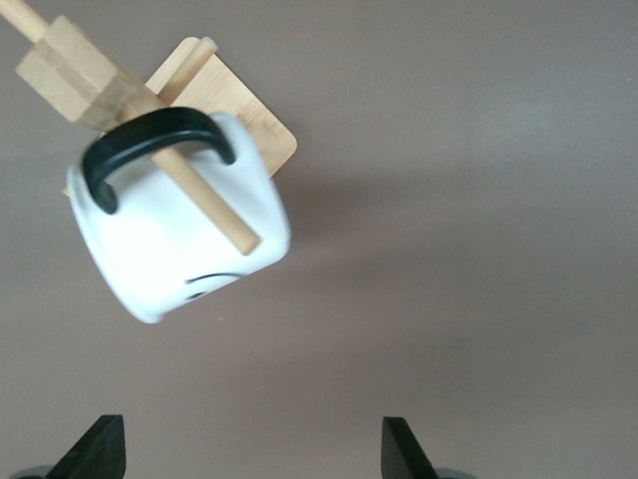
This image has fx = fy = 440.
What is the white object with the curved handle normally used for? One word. Drinking
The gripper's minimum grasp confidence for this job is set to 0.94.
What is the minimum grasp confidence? The minimum grasp confidence is 0.94.
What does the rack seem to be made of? Light-coloured wood
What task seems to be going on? A robot seems to be hanging a mug on a wooden rack or taking it off.
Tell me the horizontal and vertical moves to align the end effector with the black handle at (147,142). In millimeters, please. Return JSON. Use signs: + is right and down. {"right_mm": -42, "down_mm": -113}
